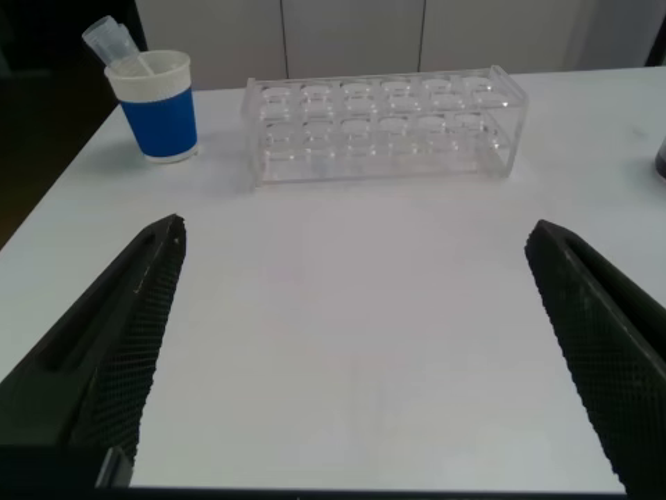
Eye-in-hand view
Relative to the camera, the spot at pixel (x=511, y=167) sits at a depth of 0.409 metres.
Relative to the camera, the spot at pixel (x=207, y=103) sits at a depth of 0.558 metres.
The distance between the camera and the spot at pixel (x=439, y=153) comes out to 0.412 metres.
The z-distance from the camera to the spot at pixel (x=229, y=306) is 0.303 metres.
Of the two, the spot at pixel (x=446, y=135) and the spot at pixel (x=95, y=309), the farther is the spot at pixel (x=446, y=135).
